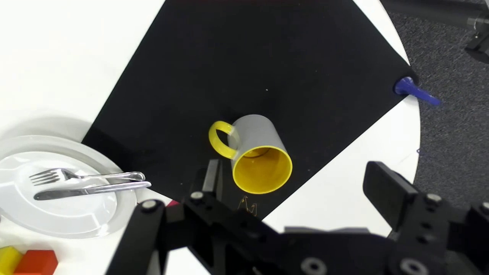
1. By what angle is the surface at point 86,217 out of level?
13 degrees
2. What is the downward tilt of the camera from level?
56 degrees
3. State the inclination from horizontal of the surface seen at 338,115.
0 degrees
